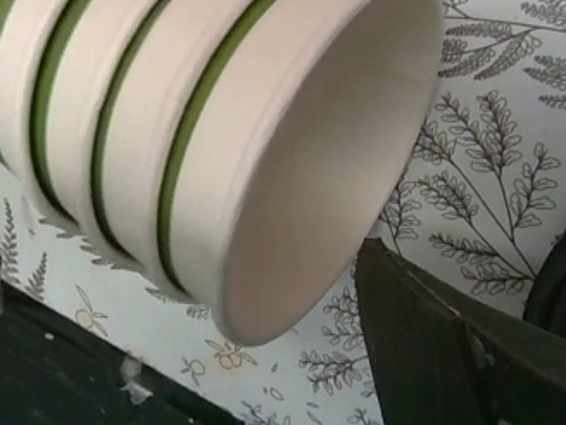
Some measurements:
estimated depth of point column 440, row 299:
0.114 metres
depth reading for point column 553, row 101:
0.177 metres
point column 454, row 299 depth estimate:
0.115 metres
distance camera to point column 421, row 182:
0.195 metres
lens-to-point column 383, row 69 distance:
0.163 metres
